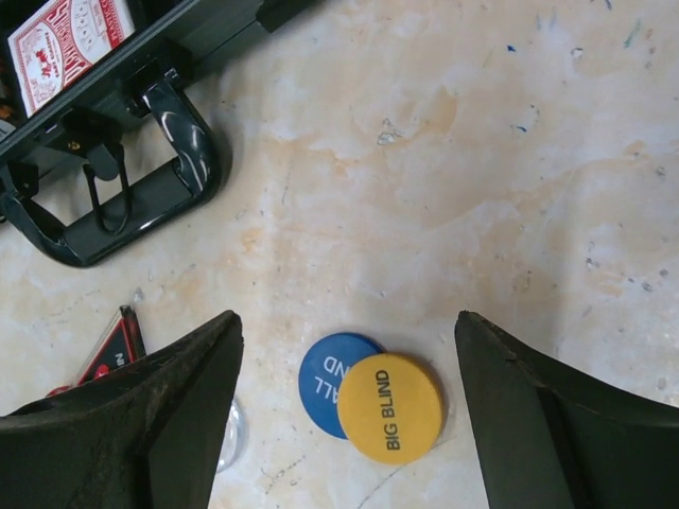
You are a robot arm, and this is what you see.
Where along the depth axis is point (452, 260), counting from the camera? No need to be exact. Answer: 20 cm
distance from camera to point (58, 189)? No need to be exact. Answer: 30 cm
Which of point (644, 195) or point (466, 198) is the shorter distance from the camera? Answer: Point (644, 195)
How far is point (525, 227) from where the picture was taken? No need to be exact. Answer: 18 cm
What's the range from the camera to point (209, 329)? No need to be exact. Answer: 12 cm
